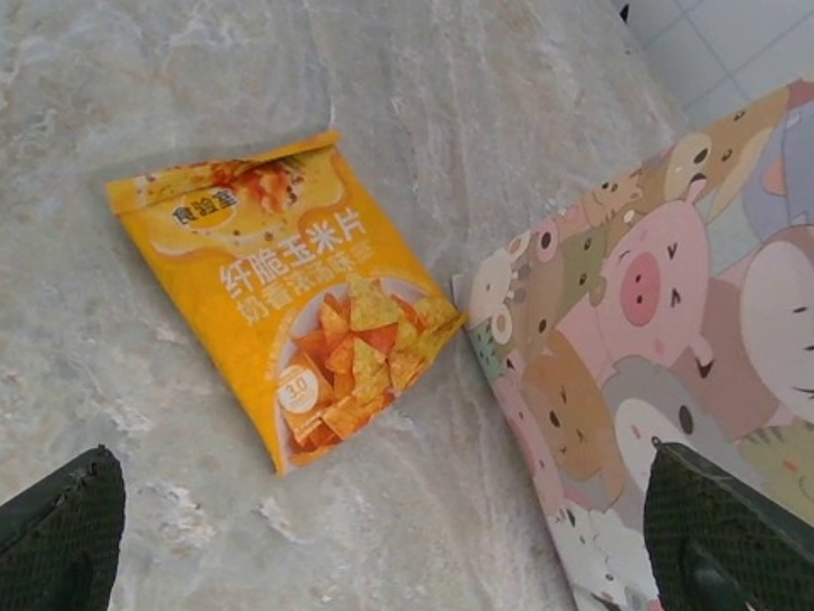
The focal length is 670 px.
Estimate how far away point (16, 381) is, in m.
0.26
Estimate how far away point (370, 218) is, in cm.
35.8
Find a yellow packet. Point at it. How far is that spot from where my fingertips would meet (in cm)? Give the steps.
Where the fingertips would meet: at (385, 481), depth ≈ 9.6 cm
Yellow packet: at (304, 292), depth ≈ 31.1 cm
Ahead = object depth - fingertip depth = 31.1 - 9.6 = 21.5 cm
Right of the fingertips ≈ -3.5 cm
Down from the fingertips ≈ -1.4 cm
Total distance = √(ahead² + right² + down²) = √(21.5² + (-3.5)² + (-1.4)²) = 21.8 cm
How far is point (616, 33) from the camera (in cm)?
60.9
